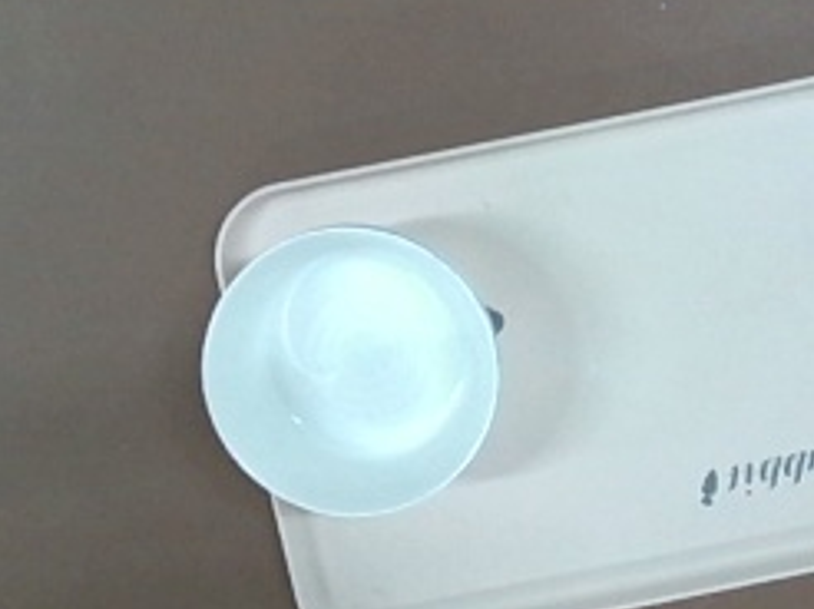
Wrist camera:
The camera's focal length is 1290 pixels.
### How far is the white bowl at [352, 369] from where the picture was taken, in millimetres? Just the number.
558

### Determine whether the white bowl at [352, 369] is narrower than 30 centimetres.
Yes.

